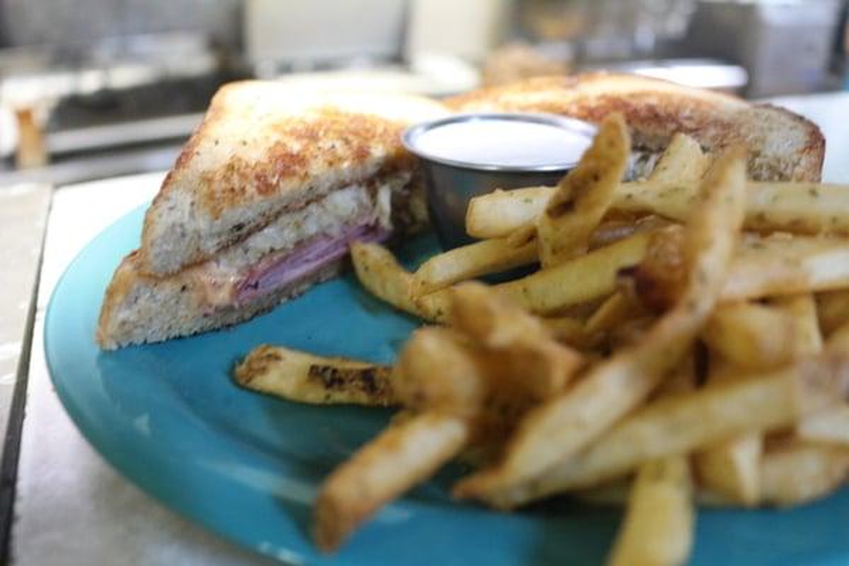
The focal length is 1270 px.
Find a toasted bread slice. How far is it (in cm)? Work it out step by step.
Location: (667, 116)
Edges: (449, 99), (822, 147)
Size in the image = √((822 - 449)² + (147 - 99)²) = 376 px
True size ≈ 13.0 cm
Distance from the camera = focal length × true size / size in the image = 1270 × 13.0 / 376 = 43.9 cm
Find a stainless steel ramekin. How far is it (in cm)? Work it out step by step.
Location: (480, 176)
Edges: (428, 195), (592, 125)
Size in the image = √((592 - 428)² + (195 - 125)²) = 178 px
True size ≈ 5.5 cm
Distance from the camera = focal length × true size / size in the image = 1270 × 5.5 / 178 = 39.2 cm
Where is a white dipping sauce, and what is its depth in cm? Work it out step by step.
Location: (504, 143)
Edges: (415, 142), (589, 145)
Size in the image = √((589 - 415)² + (145 - 142)²) = 174 px
True size ≈ 5.7 cm
Distance from the camera = focal length × true size / size in the image = 1270 × 5.7 / 174 = 41.6 cm
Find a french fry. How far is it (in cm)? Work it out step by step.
Location: (633, 361)
Edges: (494, 500), (743, 160)
Size in the image = √((743 - 494)² + (500 - 160)²) = 421 px
True size ≈ 8.9 cm
Distance from the camera = focal length × true size / size in the image = 1270 × 8.9 / 421 = 26.8 cm
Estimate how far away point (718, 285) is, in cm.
27.5
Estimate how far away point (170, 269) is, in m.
0.370
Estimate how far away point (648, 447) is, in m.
0.269
